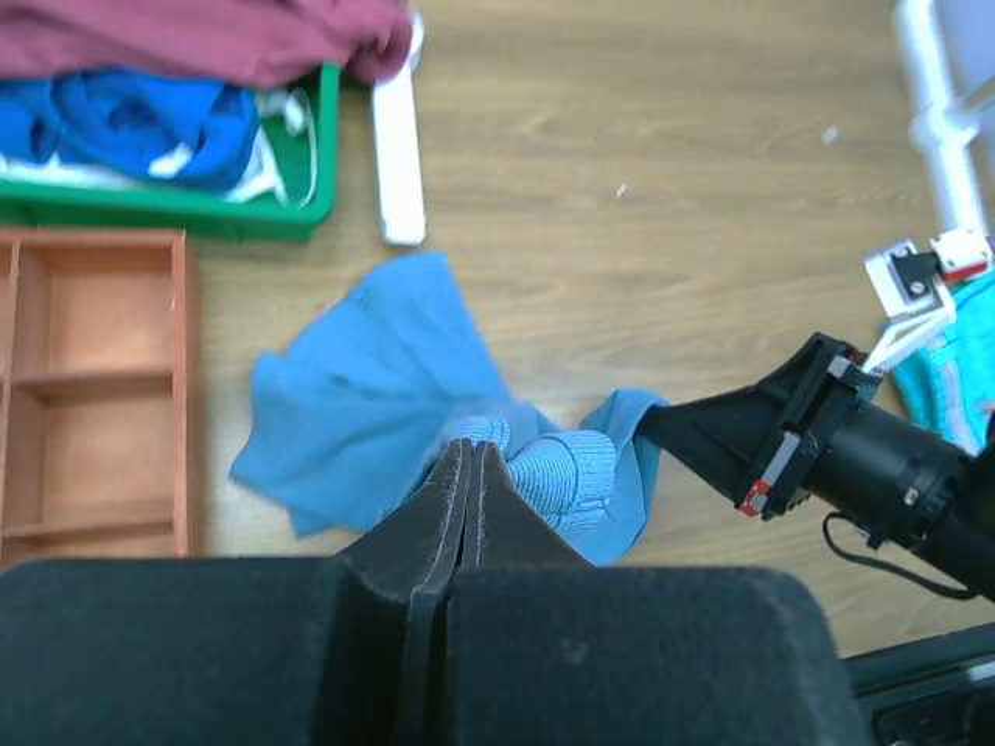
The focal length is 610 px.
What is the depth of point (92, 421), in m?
0.38
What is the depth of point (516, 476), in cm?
15.6
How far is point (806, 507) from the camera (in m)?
0.50
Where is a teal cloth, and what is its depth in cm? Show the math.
Location: (392, 376)
Endpoints: (252, 383), (639, 420)
Span in the image = sqrt((639 - 252)^2 + (420 - 383)^2) = 389 px
Physical span: about 24.5 cm
Depth = focal length * physical span / span in the image = 610 * 24.5 / 389 = 38.4 cm
